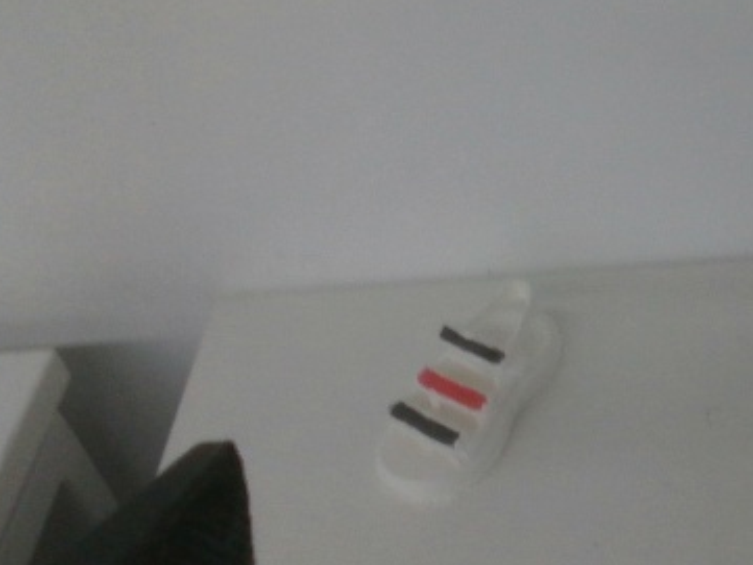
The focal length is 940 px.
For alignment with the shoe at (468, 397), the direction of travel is left.
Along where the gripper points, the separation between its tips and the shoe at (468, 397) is 30.8 cm.
